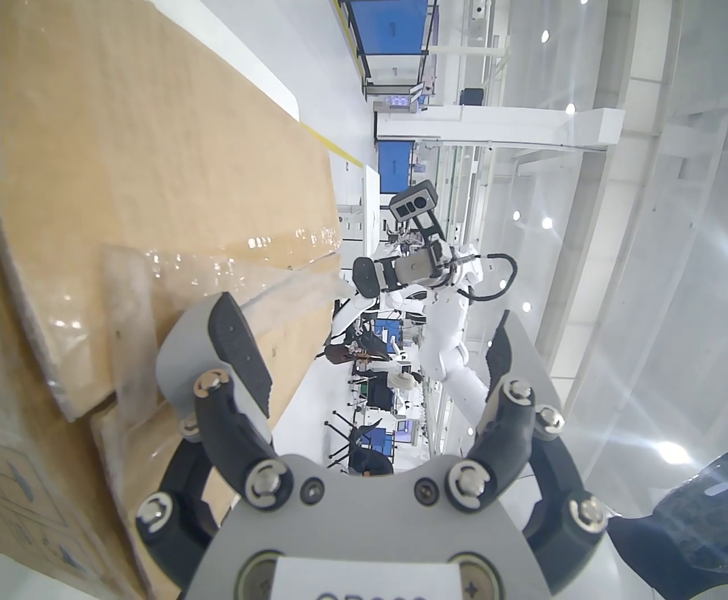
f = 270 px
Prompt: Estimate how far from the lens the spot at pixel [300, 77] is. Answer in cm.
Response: Roughly 215.9 centimeters.

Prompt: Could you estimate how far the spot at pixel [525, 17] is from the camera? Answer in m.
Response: Roughly 4.268 meters.

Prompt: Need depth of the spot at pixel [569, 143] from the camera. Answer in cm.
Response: Roughly 442.4 centimeters.

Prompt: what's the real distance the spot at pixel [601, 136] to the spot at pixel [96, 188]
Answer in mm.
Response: Roughly 5756 millimeters.

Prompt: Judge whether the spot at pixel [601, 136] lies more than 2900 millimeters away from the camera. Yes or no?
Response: Yes.

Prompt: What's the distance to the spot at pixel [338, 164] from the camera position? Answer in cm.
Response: Roughly 349.1 centimeters.

